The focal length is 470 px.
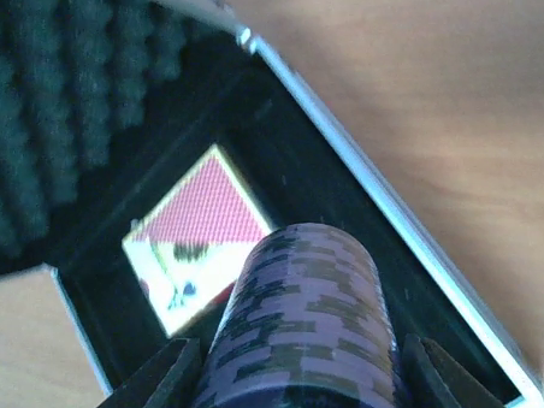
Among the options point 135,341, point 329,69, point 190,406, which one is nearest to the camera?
point 190,406

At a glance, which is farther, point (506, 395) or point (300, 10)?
point (300, 10)

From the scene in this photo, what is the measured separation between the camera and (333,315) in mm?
84

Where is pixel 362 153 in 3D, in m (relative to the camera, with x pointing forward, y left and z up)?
(0.238, -0.046, 0.026)

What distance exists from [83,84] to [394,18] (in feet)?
0.502

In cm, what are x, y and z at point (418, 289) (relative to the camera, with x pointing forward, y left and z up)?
(20.5, -6.4, -3.8)

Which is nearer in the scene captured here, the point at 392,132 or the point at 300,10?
the point at 392,132

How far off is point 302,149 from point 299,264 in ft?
0.470

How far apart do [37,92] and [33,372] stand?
270 millimetres

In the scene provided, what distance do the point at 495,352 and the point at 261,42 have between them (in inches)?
6.96

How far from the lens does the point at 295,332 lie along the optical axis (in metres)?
0.078

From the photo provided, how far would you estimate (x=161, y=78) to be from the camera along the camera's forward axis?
0.795 feet

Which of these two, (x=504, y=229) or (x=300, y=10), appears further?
(x=300, y=10)

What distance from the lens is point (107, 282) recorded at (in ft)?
0.993

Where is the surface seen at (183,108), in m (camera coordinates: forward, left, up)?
(0.254, 0.047, 0.051)

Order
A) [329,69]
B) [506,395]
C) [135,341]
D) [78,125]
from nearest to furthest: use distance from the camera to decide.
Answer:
[506,395], [78,125], [329,69], [135,341]

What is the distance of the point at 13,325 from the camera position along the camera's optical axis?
0.393 meters

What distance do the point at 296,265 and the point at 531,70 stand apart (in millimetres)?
164

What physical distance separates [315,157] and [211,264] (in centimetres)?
8.1

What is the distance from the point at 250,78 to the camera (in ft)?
0.805

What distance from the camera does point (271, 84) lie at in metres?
0.248

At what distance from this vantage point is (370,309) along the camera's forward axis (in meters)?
0.093

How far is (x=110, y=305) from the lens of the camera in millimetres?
300
